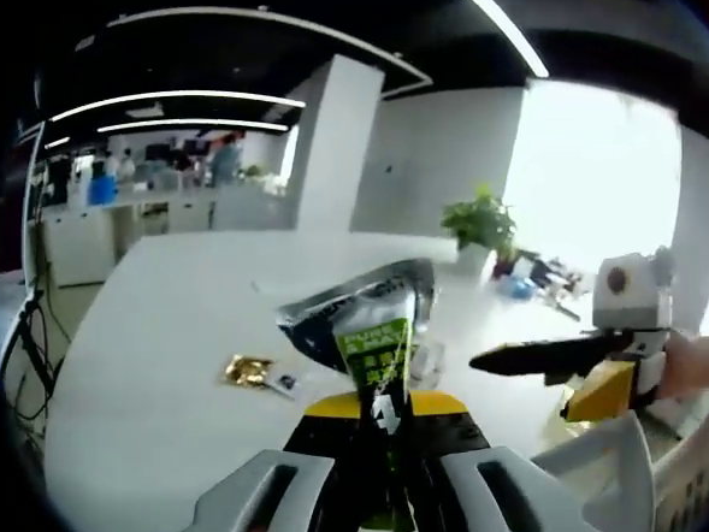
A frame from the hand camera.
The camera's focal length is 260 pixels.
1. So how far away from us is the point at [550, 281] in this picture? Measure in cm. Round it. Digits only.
95
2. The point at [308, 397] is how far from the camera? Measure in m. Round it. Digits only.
0.30
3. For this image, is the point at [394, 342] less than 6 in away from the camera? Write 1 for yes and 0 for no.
1
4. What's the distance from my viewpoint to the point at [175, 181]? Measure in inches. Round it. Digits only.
99
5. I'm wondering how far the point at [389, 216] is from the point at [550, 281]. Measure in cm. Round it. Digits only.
245
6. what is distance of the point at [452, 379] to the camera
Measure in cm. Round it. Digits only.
37
